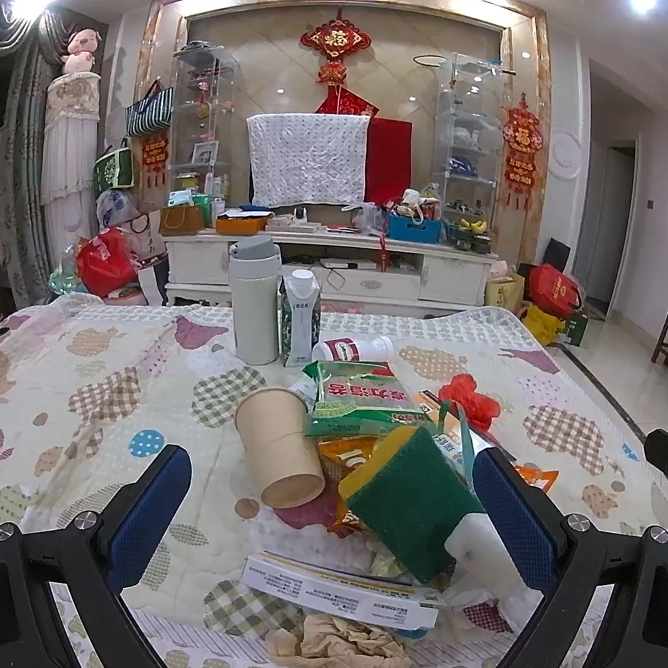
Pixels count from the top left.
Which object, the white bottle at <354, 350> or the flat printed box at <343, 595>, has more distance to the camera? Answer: The white bottle sits farther back.
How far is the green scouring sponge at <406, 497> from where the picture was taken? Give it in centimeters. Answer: Close to 18.9 cm.
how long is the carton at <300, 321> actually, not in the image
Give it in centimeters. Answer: Probably 13.1 cm.
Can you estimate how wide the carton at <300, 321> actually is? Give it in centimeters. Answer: About 5.1 cm.
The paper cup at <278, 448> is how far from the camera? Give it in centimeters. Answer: 25.3 cm from the camera.
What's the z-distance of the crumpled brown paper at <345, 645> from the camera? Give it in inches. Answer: About 5.5 in.
